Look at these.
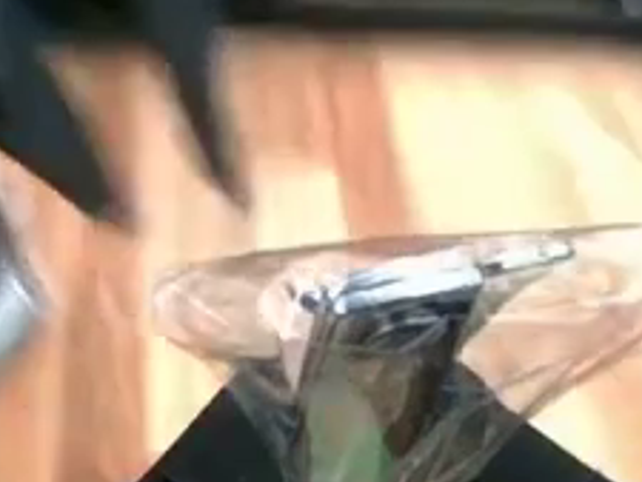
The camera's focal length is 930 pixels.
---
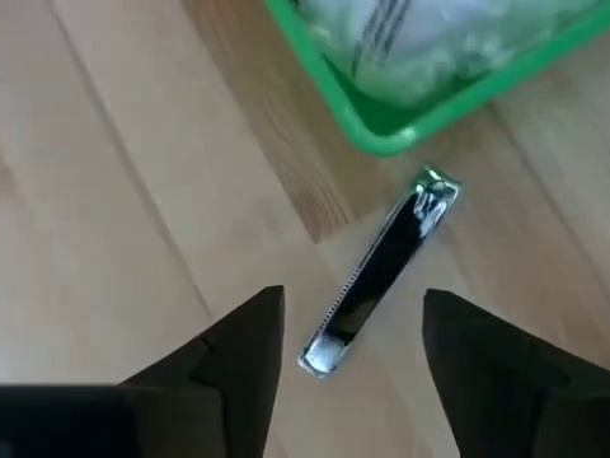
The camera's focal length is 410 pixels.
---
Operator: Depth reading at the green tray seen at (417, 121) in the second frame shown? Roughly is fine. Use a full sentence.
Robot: The range from the camera to the green tray seen at (417, 121) in the second frame shown is 3 inches.
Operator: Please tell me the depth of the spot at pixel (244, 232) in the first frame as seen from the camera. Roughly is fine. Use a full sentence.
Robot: The spot at pixel (244, 232) in the first frame lies at roughly 17 inches from the camera.
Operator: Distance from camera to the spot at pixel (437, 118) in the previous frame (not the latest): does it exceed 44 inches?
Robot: no
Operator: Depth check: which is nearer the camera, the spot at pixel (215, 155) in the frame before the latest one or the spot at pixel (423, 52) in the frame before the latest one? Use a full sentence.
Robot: Of the two, the spot at pixel (215, 155) in the frame before the latest one and the spot at pixel (423, 52) in the frame before the latest one, the one nearest the camera is the spot at pixel (215, 155) in the frame before the latest one.
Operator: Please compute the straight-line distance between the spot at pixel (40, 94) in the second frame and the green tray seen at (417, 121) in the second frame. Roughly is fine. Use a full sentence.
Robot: A straight line from the spot at pixel (40, 94) in the second frame to the green tray seen at (417, 121) in the second frame would be 6 inches long.
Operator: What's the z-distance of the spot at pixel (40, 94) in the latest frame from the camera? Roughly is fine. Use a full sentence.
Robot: The scene depth at the spot at pixel (40, 94) in the latest frame is 6 inches.
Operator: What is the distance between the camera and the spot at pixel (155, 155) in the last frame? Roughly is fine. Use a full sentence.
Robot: Looking through the camera, the spot at pixel (155, 155) in the last frame is about 6 inches away.
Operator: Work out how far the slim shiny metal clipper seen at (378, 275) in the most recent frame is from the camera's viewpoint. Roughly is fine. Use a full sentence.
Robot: Looking through the camera, the slim shiny metal clipper seen at (378, 275) in the most recent frame is about 5 inches away.
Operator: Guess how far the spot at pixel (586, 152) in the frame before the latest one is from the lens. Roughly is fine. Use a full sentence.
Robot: Relative to the camera, the spot at pixel (586, 152) in the frame before the latest one sits at a depth of 20 inches.
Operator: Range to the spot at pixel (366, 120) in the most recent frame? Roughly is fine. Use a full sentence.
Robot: From the look of it, the spot at pixel (366, 120) in the most recent frame is 3 inches from the camera.
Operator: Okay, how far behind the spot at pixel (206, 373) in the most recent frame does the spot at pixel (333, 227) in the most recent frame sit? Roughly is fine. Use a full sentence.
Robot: Subtracting the depth of the spot at pixel (206, 373) in the most recent frame from that of the spot at pixel (333, 227) in the most recent frame gives 3 inches.
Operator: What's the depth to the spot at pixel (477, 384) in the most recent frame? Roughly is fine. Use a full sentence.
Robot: Seen from the camera, the spot at pixel (477, 384) in the most recent frame lies at a depth of 3 inches.
